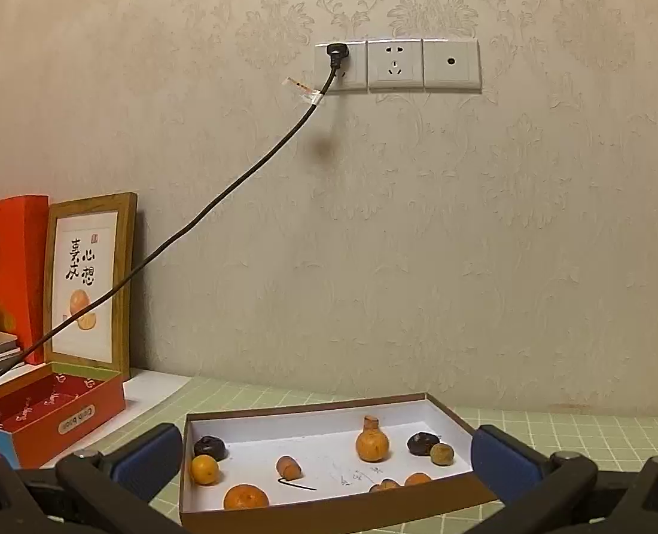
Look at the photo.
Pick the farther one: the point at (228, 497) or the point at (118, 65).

The point at (118, 65)

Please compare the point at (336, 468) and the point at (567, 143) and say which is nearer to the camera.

The point at (336, 468)

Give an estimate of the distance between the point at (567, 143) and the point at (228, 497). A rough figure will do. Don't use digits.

Sixty-five centimetres

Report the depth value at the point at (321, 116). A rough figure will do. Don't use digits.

Seventy centimetres

